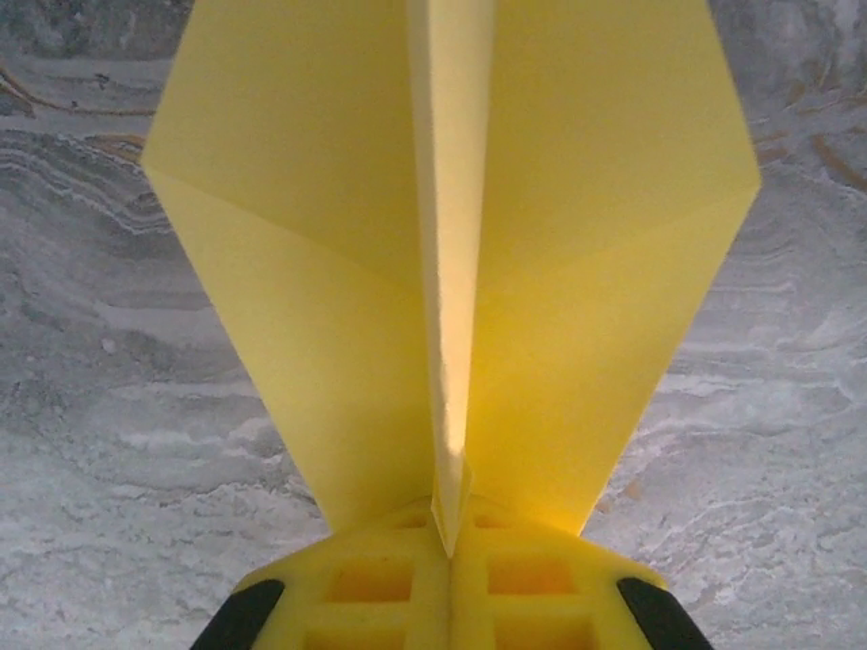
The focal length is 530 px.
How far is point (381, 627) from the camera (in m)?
0.06
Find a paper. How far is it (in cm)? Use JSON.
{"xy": [482, 335], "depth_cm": 7.3}
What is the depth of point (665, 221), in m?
0.07
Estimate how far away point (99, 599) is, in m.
0.11
